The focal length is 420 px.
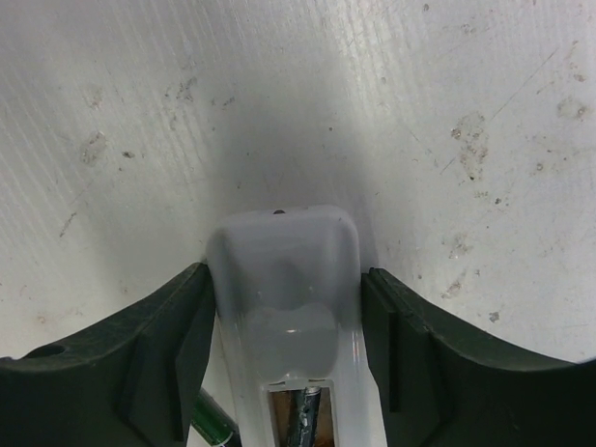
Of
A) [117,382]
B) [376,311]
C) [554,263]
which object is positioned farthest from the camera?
[554,263]

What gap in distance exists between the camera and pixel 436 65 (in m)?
0.127

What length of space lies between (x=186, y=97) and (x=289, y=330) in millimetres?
80

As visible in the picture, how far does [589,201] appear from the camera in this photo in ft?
0.463

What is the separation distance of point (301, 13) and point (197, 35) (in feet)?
0.104

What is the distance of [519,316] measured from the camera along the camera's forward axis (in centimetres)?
15.6

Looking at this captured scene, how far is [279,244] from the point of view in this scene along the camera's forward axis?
0.127m

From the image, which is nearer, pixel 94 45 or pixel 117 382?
pixel 117 382

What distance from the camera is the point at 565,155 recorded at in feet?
0.446

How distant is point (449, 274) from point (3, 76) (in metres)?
0.161

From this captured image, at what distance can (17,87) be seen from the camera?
130 millimetres

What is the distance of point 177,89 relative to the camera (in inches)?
5.12

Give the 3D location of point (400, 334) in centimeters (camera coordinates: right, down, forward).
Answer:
(2.3, 2.5, 9.6)

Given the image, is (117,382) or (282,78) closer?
(117,382)

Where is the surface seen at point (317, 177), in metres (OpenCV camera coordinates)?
(0.006, -0.015, 0.139)

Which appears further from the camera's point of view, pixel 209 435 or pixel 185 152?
pixel 209 435

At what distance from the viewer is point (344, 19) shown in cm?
12.3

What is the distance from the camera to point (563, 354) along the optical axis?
0.162 meters

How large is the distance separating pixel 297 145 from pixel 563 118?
0.085 meters

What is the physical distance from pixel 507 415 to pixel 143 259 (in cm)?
12.7

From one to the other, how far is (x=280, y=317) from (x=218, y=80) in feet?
0.250

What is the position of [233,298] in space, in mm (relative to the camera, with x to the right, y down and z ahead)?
(-21, 24, 133)

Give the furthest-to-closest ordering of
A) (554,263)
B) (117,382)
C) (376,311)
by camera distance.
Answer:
(554,263) > (376,311) > (117,382)
